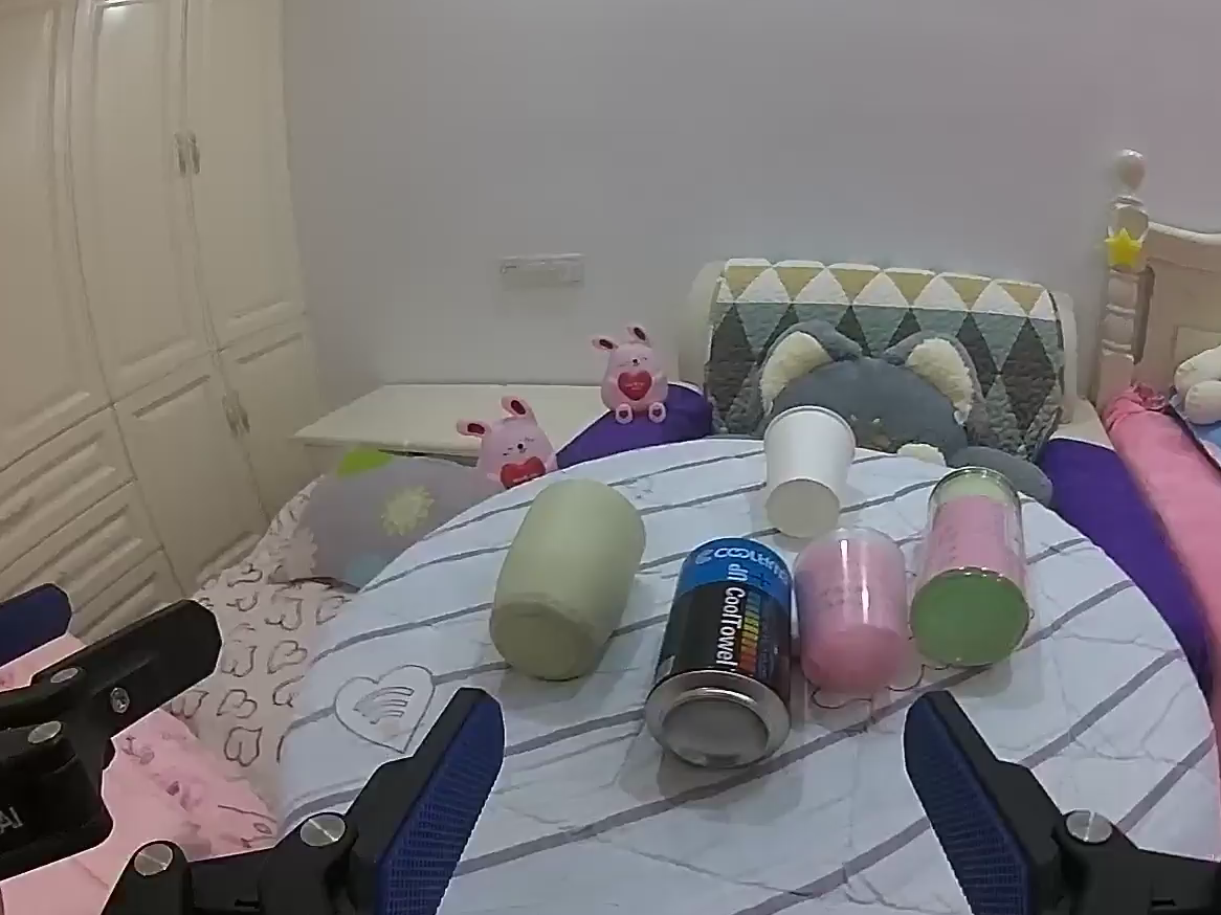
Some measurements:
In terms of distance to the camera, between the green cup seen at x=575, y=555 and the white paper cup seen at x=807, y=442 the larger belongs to the white paper cup.
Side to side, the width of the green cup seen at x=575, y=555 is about 7.1 centimeters.
